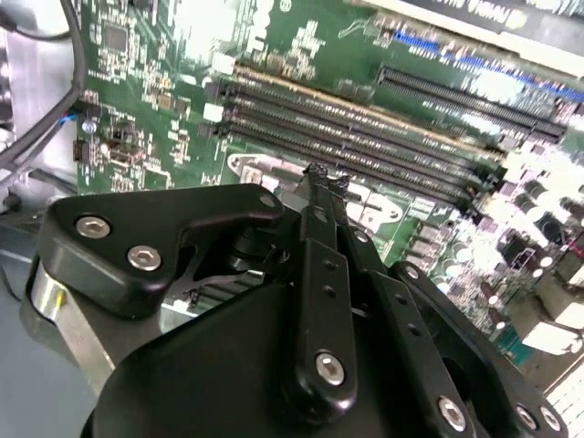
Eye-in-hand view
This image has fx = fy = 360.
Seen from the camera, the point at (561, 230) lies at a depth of 7.1 inches.
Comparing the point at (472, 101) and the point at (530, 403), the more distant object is the point at (472, 101).
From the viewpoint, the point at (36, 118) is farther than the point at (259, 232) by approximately 4.7 inches.
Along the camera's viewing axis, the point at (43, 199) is 10.3 inches out.
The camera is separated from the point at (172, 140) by 8.1 inches.
